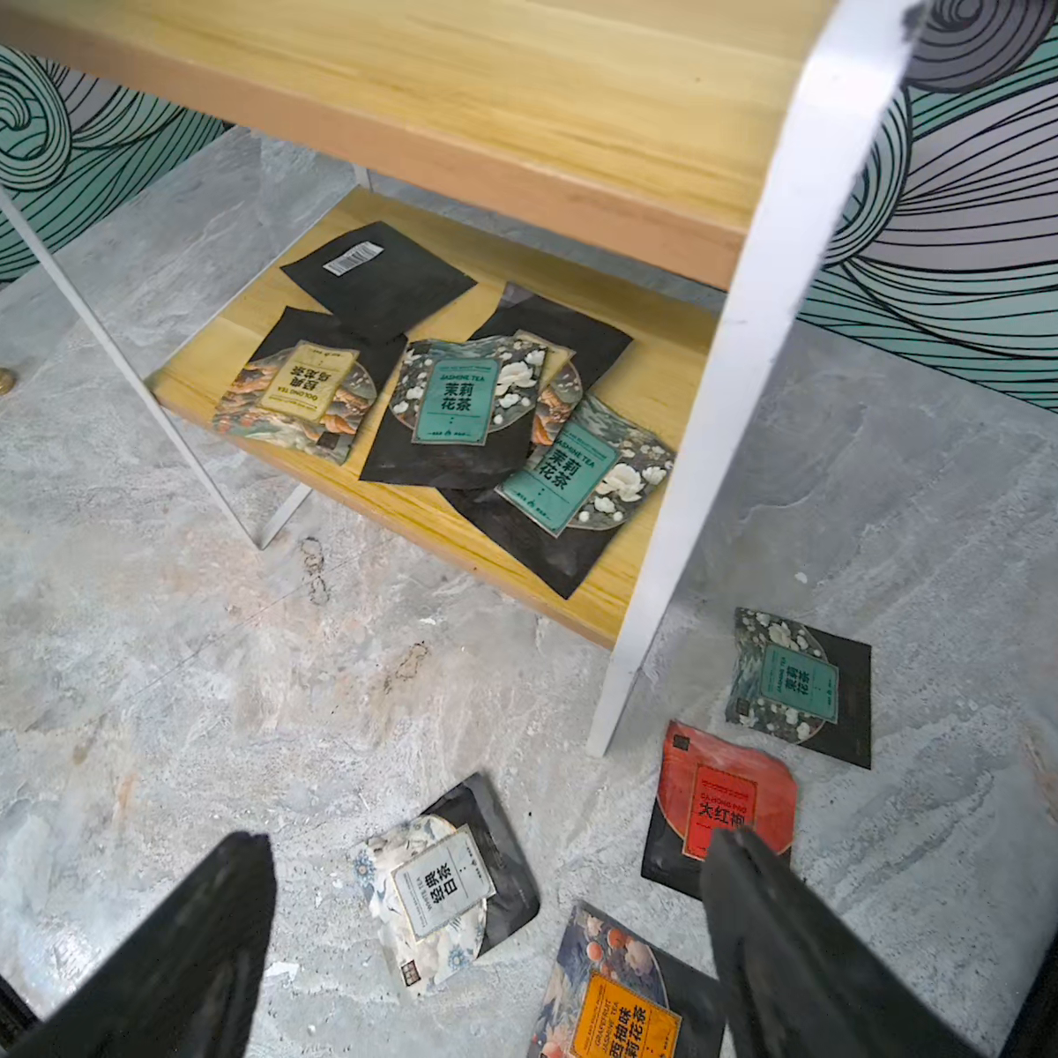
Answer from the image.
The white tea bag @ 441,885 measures 90 mm across.
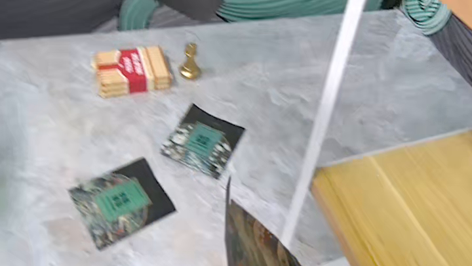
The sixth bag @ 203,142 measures 76 mm across.
